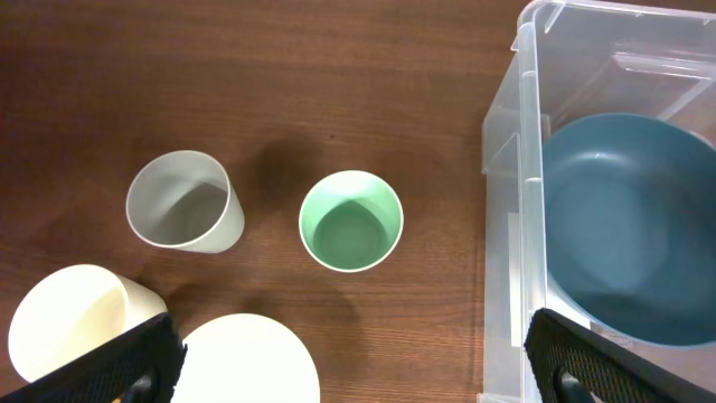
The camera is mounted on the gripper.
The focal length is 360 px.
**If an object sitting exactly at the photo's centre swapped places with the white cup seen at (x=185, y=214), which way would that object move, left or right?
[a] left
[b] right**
[a] left

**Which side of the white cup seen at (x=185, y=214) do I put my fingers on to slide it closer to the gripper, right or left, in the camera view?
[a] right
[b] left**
[b] left

